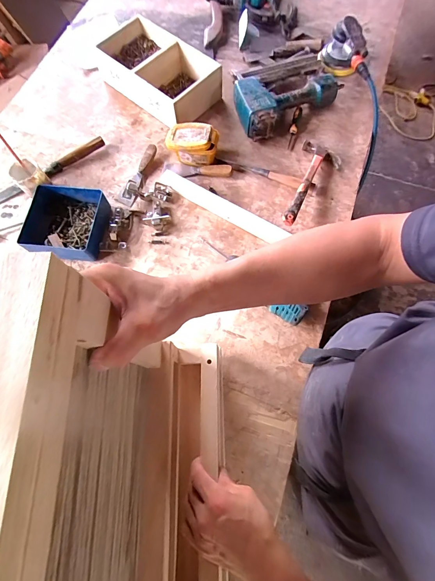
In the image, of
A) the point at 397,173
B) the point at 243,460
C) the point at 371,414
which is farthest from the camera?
the point at 397,173

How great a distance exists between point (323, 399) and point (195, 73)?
0.862 meters

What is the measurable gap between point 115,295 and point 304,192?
516 mm

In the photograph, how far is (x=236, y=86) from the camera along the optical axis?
72.8cm

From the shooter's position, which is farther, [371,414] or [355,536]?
[355,536]

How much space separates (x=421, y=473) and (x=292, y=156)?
68.2 centimetres

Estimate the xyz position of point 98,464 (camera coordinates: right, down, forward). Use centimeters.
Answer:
(-10.2, 15.0, 24.9)

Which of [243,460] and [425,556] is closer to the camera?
[425,556]

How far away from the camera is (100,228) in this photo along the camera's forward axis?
632 millimetres

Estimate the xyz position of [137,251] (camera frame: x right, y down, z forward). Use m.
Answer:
(-0.177, -0.085, 0.643)

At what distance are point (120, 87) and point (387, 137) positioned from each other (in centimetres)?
166.1

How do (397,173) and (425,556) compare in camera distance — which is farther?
(397,173)

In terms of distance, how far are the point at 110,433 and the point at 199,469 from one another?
164 mm

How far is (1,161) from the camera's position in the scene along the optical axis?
73.2cm

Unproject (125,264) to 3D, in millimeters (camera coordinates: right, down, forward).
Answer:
(-201, -56, 634)

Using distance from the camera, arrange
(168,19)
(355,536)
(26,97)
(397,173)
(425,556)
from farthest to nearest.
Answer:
(397,173) > (168,19) > (26,97) > (355,536) > (425,556)

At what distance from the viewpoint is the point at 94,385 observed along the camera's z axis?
24.3cm

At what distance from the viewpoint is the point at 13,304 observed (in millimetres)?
151

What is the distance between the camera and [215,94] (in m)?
0.739

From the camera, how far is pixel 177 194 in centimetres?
68.2

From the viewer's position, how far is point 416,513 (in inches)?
9.22

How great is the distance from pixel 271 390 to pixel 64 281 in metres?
0.458

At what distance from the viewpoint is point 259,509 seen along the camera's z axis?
13.88 inches
